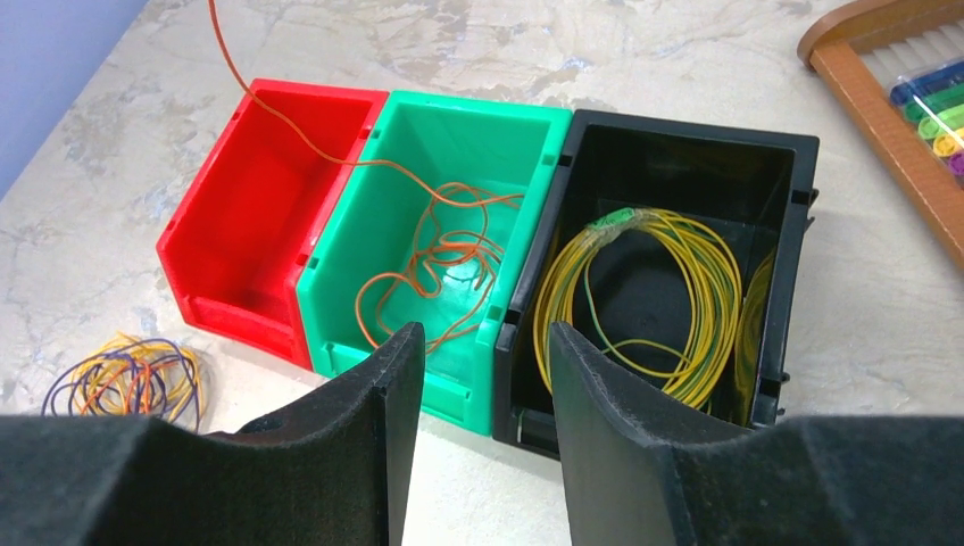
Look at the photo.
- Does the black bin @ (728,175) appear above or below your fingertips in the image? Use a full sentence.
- The black bin @ (728,175) appears above the fingertips in the image.
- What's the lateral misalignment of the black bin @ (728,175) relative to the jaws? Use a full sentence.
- The lateral move that lines the hand up with the black bin @ (728,175) is 13.0 centimeters right.
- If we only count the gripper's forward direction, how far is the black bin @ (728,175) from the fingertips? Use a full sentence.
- The gripper's remaining advance to be level with the black bin @ (728,175) is 12.9 centimeters.
